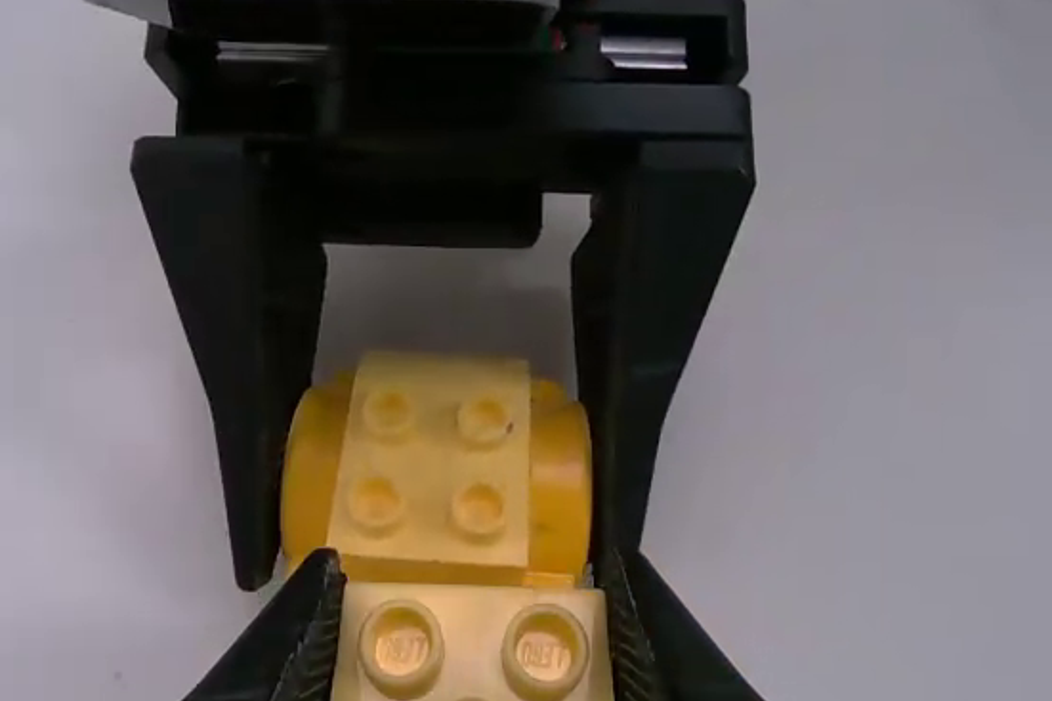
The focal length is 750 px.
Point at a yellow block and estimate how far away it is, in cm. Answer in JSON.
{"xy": [438, 468], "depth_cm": 11.1}
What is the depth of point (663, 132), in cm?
11.3
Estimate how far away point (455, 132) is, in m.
0.114
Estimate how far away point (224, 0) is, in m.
0.075
